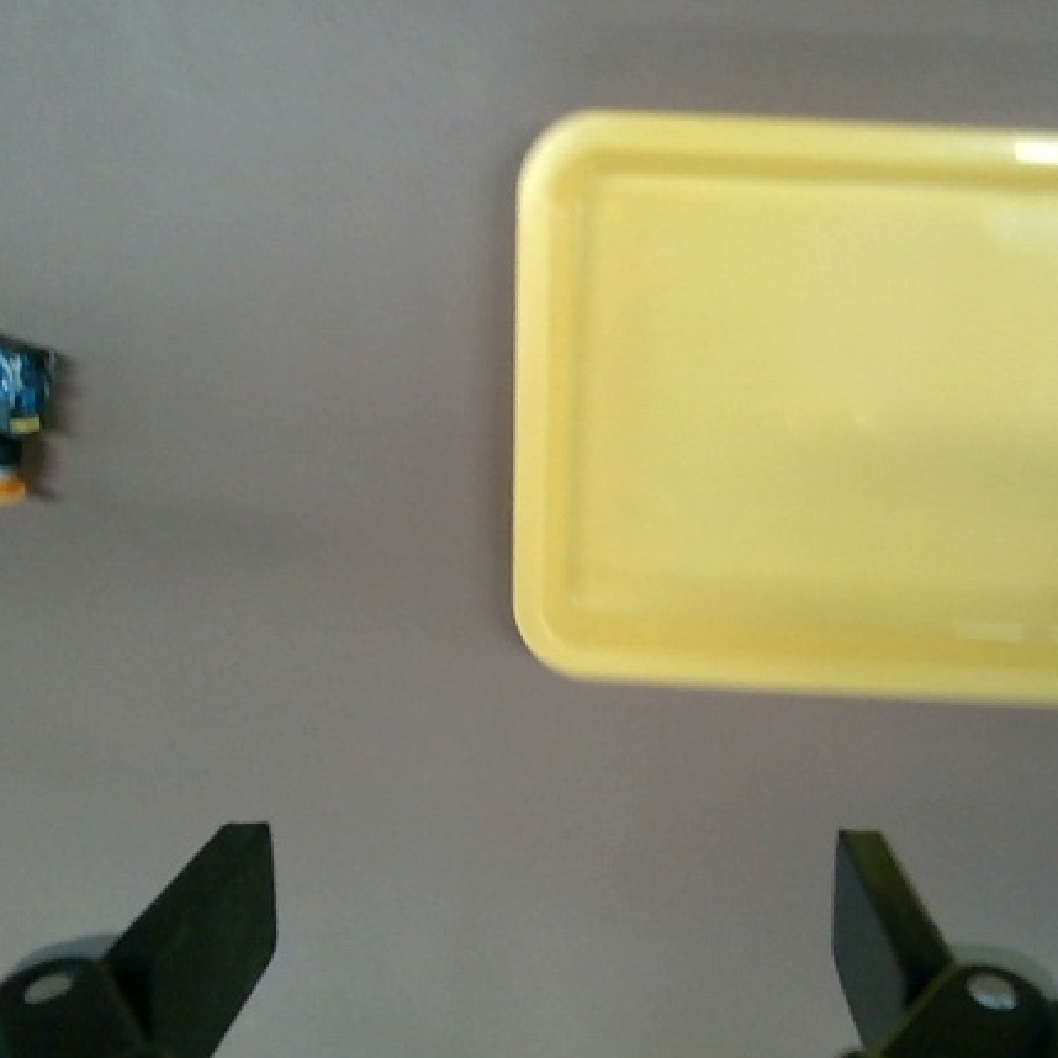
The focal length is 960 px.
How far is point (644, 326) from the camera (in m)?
0.458
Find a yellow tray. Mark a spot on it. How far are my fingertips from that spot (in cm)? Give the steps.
Where the fingertips would meet: at (565, 849), depth ≈ 16.4 cm
Yellow tray: at (881, 400), depth ≈ 46.4 cm
Ahead = object depth - fingertip depth = 46.4 - 16.4 = 30.0 cm
Right of the fingertips ≈ 13.4 cm
Down from the fingertips ≈ -10.9 cm
Straight-line distance = √(ahead² + right² + down²) = √(30.0² + 13.4² + (-10.9)²) = 34.6 cm
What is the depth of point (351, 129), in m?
0.438
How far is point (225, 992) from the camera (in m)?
0.133
